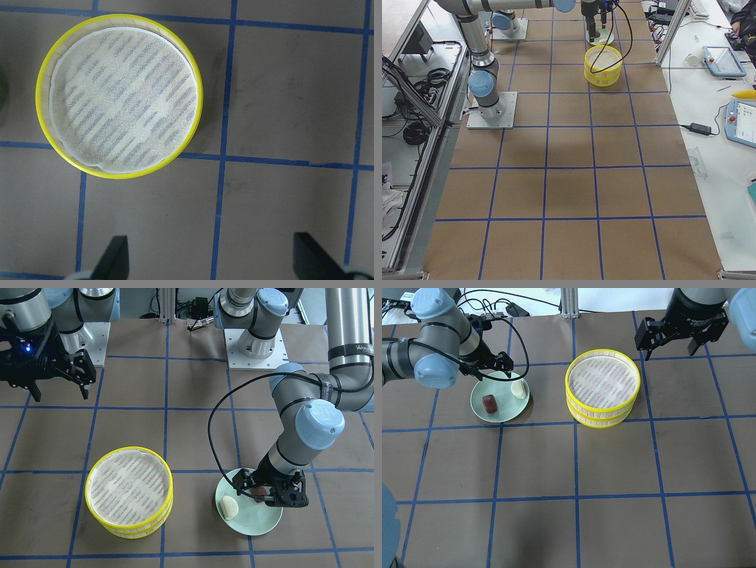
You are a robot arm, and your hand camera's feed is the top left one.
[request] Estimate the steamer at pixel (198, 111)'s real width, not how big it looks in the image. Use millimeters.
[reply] Approximately 226 millimeters.
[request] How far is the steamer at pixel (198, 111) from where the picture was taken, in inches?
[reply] About 14.8 inches from the camera.
